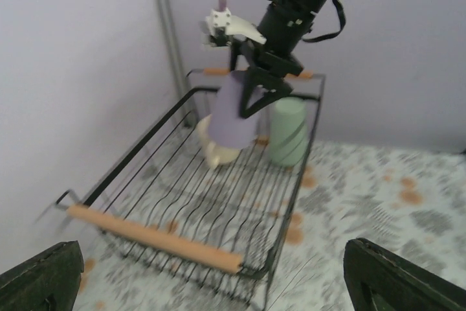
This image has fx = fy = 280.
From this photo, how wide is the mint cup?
To grasp the mint cup, the gripper must open about 79 mm.
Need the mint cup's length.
Taking its longest dimension, the mint cup measures about 154 mm.
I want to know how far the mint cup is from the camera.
Along the camera's viewing axis, the mint cup is 583 mm out.
